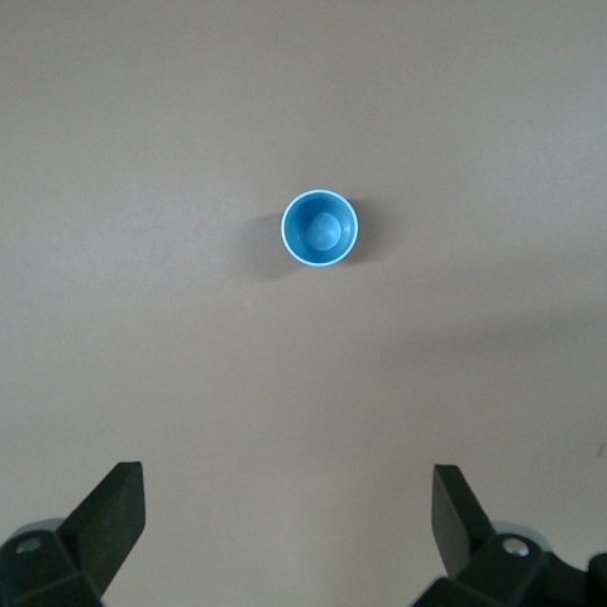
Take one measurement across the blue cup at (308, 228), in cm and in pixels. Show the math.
Real span ≈ 8.3 cm
Edges: (281, 228), (358, 228)
Apparent span = 358 - 281 = 77 px
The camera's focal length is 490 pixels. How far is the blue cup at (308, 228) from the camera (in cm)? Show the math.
Distance = focal length · real span / apparent span = 490 · 8.3 / 77 = 52.8 cm
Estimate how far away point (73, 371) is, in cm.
62.7
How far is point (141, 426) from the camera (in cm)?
63.4
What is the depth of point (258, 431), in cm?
63.1
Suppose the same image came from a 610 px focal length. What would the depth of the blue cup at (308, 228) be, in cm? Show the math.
Distance = focal length · real span / apparent span = 610 · 8.3 / 77 = 65.8 cm
